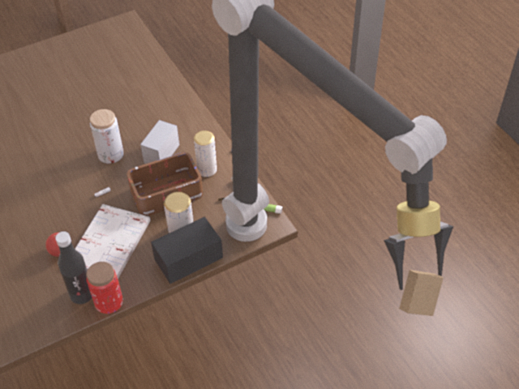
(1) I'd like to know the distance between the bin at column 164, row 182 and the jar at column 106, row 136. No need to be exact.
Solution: 20 centimeters
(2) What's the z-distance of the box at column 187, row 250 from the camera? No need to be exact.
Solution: 192 centimeters
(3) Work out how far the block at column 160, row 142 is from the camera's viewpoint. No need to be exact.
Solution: 215 centimeters
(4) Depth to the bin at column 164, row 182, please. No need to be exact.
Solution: 215 centimeters
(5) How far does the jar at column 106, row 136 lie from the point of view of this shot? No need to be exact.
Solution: 212 centimeters
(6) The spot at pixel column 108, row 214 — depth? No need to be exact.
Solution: 207 centimeters
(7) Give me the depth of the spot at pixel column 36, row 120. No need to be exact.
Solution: 232 centimeters
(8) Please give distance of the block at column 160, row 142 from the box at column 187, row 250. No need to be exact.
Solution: 38 centimeters
